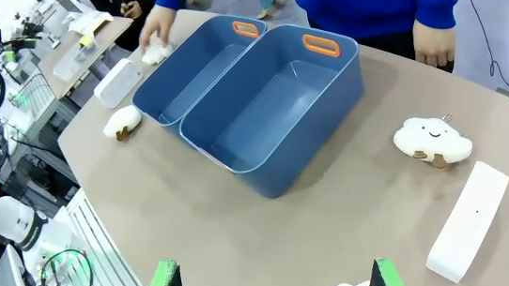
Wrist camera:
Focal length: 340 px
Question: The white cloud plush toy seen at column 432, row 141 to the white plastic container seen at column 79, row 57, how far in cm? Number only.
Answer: 186.8

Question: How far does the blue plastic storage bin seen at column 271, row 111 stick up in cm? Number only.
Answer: 9.7

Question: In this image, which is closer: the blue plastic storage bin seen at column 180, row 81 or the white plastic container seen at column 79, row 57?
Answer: blue plastic storage bin

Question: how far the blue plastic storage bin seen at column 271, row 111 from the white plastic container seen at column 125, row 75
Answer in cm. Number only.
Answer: 48.2

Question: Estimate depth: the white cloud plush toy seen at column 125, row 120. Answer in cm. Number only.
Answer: 74.2

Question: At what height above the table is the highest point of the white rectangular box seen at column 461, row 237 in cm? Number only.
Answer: 7.1

